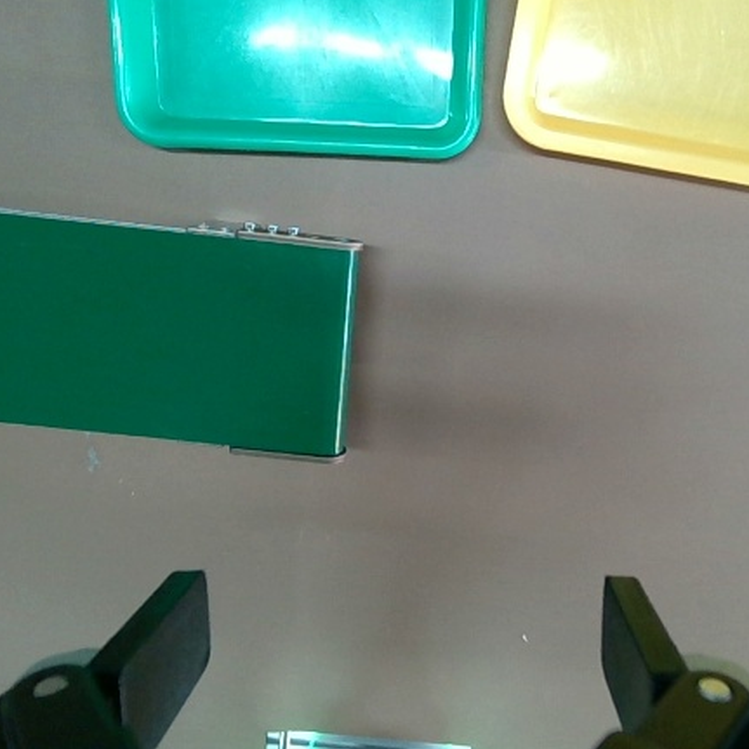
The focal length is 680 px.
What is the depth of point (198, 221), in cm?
50.8
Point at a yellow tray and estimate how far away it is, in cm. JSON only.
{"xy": [723, 54], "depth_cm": 48.1}
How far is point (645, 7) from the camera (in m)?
0.472
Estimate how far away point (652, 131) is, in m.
0.494
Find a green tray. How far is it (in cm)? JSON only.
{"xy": [265, 40], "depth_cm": 47.4}
